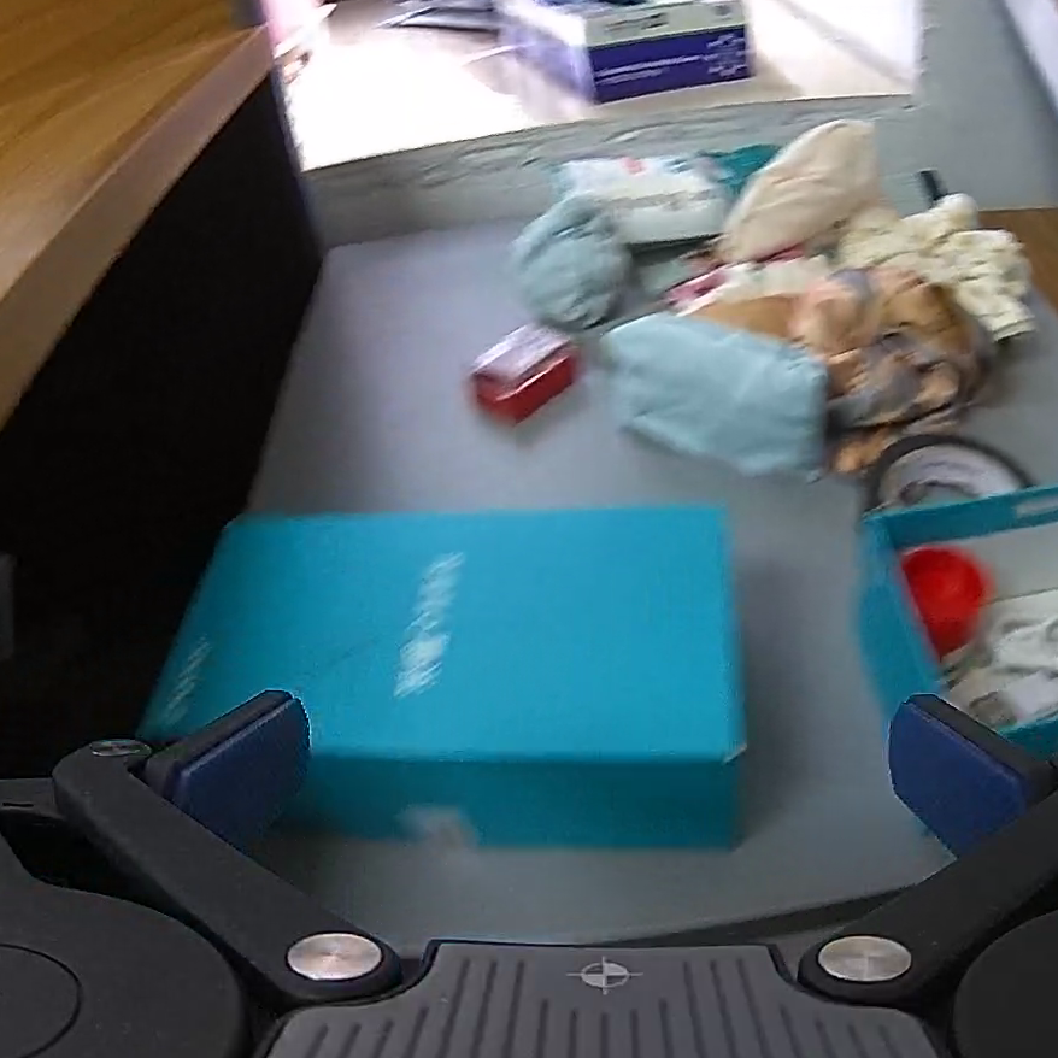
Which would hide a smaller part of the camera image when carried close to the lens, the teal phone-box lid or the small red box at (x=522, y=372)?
the small red box
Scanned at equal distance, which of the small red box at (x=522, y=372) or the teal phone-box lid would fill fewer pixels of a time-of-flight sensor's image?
the small red box
